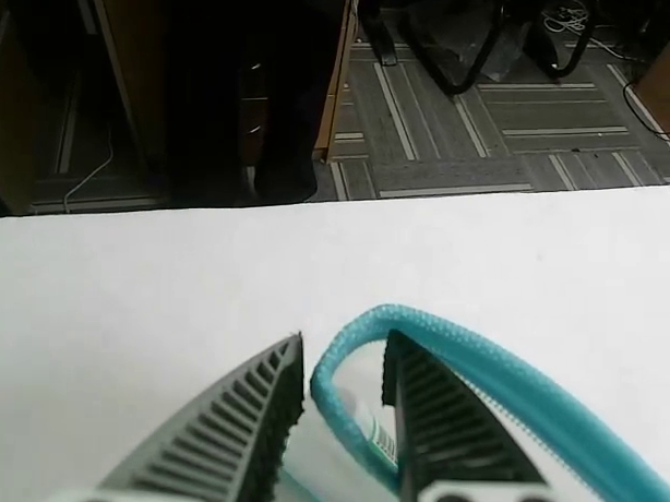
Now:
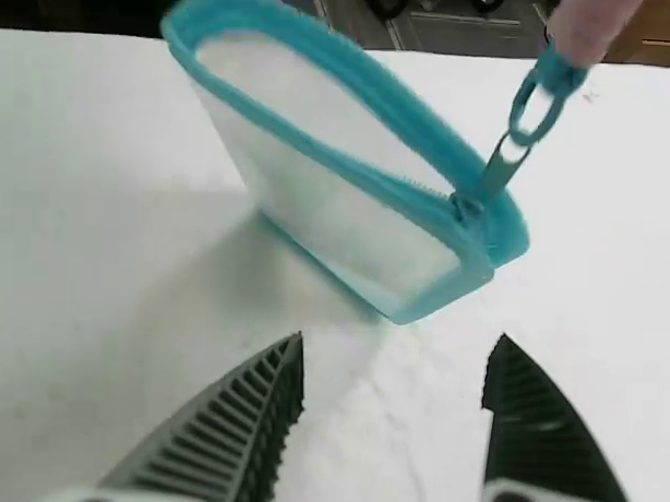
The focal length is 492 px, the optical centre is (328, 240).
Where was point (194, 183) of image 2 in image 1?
hidden
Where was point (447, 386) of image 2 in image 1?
out of view
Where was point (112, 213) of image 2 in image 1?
hidden
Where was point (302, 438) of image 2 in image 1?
out of view
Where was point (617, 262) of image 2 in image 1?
out of view
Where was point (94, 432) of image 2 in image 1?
out of view
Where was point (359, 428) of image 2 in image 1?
out of view
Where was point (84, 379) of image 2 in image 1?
out of view
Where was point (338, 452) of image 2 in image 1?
out of view
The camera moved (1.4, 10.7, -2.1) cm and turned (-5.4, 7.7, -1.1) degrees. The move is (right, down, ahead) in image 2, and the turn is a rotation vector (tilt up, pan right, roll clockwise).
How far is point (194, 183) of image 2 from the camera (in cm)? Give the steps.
Match in image 1: hidden, so can't triangulate
Estimated depth ≈ 32.7 cm
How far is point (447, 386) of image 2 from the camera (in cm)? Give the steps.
Match in image 1: out of view, so can't triangulate
Estimated depth ≈ 30.3 cm
